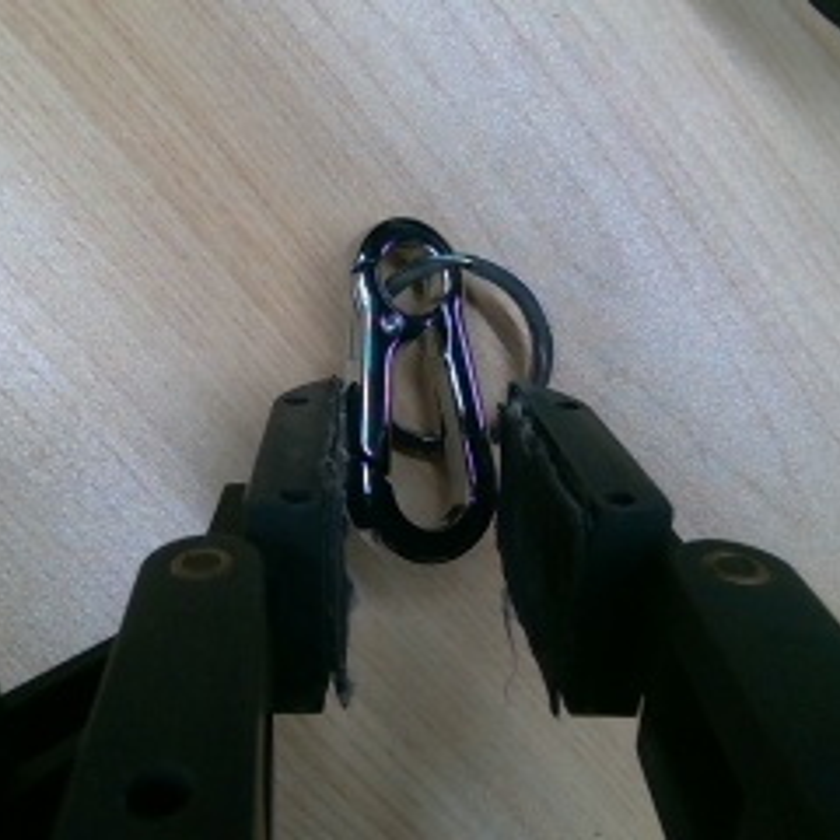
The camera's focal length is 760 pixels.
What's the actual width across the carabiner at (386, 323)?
1.6 cm
